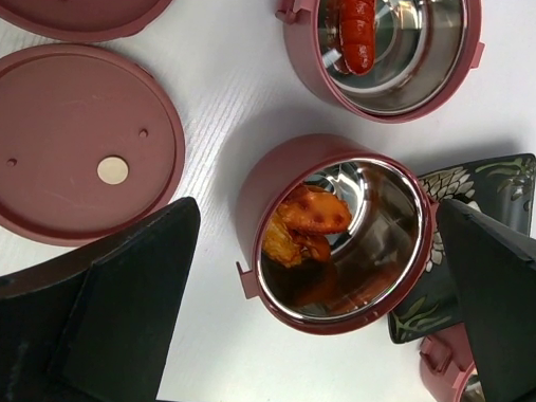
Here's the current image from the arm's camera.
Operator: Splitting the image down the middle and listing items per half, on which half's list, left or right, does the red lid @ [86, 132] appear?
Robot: Left
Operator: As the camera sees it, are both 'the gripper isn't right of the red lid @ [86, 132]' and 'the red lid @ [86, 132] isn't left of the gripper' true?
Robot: No
